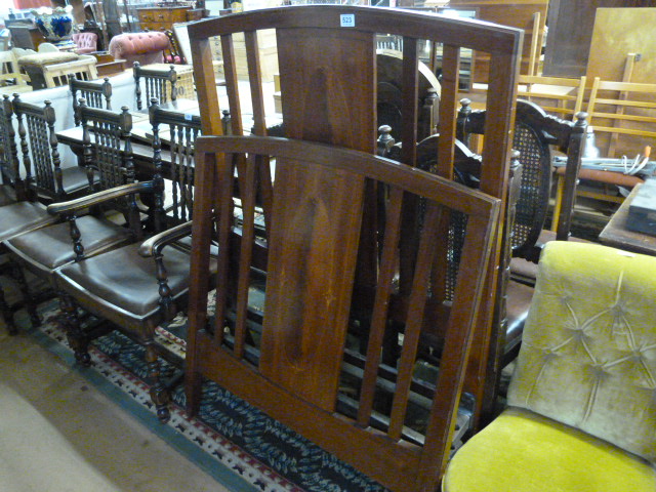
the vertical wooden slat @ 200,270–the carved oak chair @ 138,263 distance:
0.41 m
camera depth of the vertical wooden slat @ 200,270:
2.57 m
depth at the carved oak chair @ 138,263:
2.88 m
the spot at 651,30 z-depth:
3.95 m
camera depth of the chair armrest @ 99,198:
2.94 m
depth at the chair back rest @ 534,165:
2.56 m
